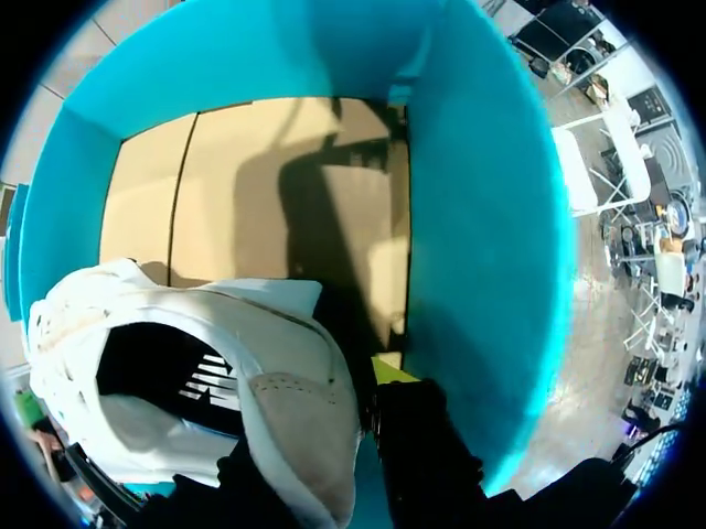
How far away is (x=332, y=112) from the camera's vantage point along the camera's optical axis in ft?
0.576

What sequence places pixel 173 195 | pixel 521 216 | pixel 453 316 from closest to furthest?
pixel 521 216 < pixel 453 316 < pixel 173 195

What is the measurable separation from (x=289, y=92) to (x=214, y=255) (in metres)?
0.162

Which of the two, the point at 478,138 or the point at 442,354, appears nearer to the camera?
the point at 478,138

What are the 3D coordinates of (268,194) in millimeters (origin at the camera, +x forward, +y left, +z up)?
(173, 66, 60)

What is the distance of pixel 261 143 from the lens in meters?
0.172

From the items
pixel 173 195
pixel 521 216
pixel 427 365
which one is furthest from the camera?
pixel 173 195

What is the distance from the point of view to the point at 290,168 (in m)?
0.174

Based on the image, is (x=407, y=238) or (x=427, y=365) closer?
(x=427, y=365)

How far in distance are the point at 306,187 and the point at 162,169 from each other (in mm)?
163

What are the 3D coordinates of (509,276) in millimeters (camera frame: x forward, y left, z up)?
(67, -55, -2)

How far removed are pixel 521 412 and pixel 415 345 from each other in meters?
0.110

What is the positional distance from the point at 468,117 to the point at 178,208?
232 mm

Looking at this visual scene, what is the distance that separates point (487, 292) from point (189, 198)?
23.0 cm

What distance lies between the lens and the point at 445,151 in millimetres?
114

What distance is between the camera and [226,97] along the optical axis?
0.510ft

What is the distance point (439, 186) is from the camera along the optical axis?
0.411 feet

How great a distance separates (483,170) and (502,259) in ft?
0.127

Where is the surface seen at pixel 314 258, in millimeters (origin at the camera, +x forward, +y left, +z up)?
(175, 27, 8)

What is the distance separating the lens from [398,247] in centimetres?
17.9

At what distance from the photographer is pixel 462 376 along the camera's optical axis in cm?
9.0

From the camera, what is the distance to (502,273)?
0.234 ft

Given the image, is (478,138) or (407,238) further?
(407,238)
